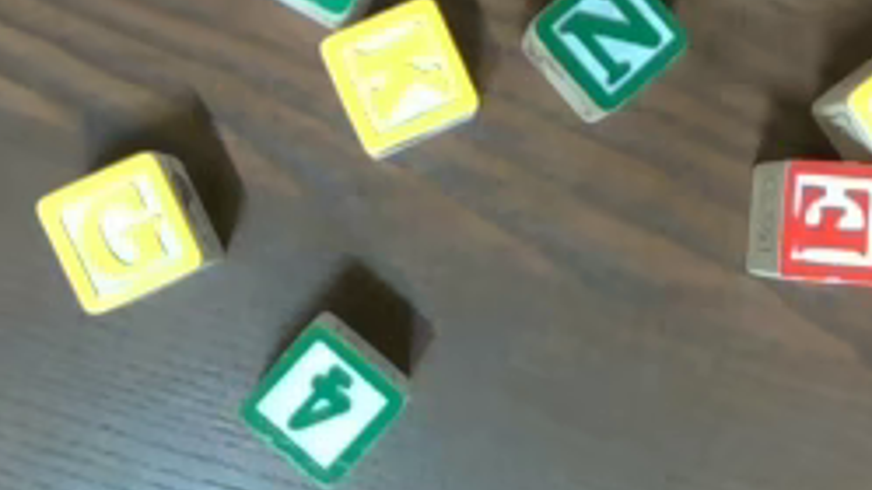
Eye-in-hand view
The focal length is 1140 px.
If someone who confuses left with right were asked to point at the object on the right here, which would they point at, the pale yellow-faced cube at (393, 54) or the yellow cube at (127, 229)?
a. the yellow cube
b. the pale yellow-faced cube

a

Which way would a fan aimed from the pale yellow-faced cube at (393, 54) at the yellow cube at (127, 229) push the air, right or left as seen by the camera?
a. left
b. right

a

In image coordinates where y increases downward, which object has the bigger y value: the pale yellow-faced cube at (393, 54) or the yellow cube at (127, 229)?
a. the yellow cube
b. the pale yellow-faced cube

a

